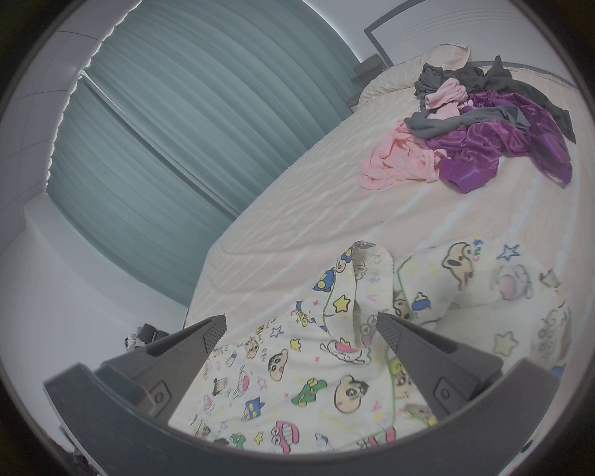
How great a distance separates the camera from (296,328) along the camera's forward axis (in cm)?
23.8

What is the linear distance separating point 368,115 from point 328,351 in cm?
93.9

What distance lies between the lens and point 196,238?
4.815 feet

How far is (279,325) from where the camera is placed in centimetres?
26.4

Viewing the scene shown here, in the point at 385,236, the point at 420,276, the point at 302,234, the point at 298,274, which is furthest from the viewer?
the point at 302,234

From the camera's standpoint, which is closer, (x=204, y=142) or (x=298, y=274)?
(x=298, y=274)

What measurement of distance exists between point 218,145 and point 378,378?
1478 mm

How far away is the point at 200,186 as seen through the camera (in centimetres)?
117.8

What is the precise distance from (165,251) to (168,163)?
94.5 cm

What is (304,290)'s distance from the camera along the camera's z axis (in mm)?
280

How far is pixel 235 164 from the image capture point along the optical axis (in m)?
1.19

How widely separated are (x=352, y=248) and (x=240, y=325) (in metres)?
0.32

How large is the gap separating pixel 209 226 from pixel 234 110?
1049mm

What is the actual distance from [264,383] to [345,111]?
5.681 feet

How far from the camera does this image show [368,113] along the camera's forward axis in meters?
0.64

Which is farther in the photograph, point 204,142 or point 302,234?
point 204,142

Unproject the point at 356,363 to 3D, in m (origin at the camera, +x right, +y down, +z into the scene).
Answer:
(0.069, 0.146, 0.151)

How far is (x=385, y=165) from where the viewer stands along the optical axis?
302 millimetres

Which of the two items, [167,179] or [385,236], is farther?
[167,179]

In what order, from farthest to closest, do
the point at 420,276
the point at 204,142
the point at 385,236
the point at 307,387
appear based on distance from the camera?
the point at 204,142 > the point at 385,236 > the point at 307,387 > the point at 420,276

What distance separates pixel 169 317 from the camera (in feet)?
5.29

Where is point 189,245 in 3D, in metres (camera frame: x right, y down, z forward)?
(-1.126, 0.074, 1.492)

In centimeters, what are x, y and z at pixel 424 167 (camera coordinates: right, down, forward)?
(21.5, -12.0, 21.2)
